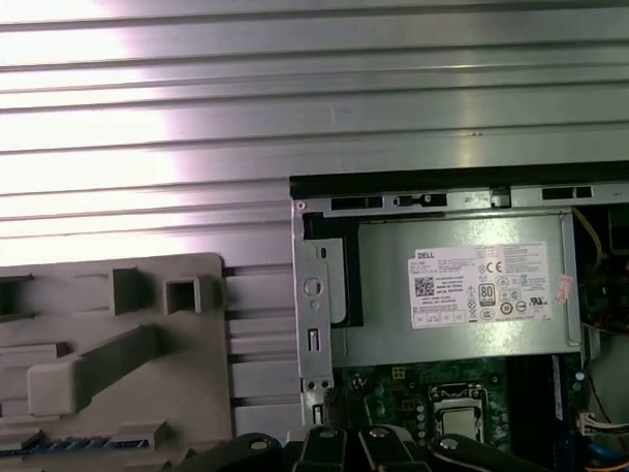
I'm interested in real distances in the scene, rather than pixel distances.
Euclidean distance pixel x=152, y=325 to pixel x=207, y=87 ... 22.5 centimetres
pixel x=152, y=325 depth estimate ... 36.5 centimetres
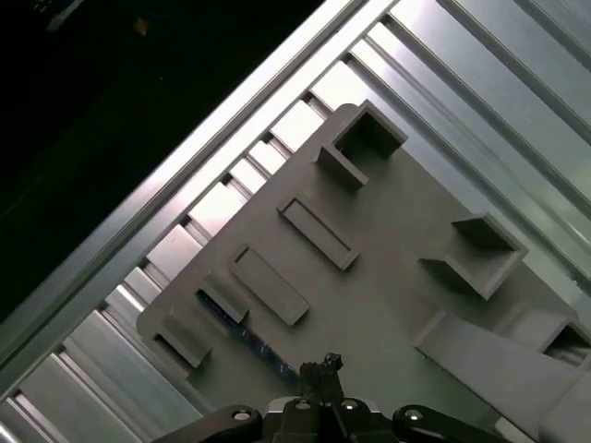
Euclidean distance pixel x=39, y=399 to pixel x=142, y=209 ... 14.2 centimetres
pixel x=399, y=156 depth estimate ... 24.5 centimetres
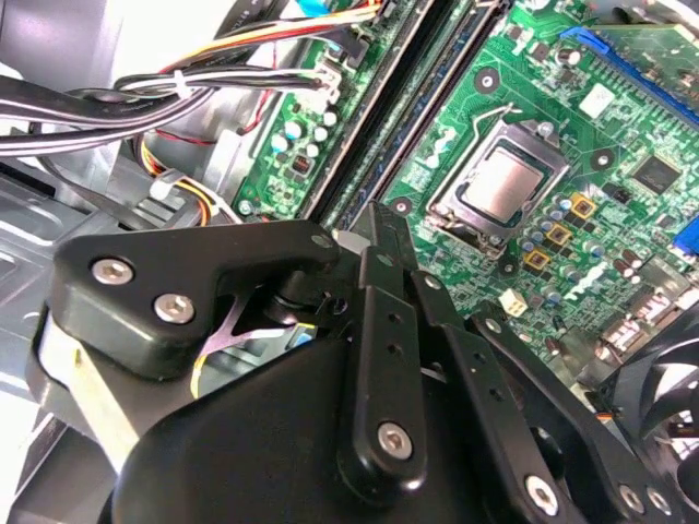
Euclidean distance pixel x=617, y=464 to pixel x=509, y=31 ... 18.0 centimetres
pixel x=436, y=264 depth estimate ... 25.3 centimetres
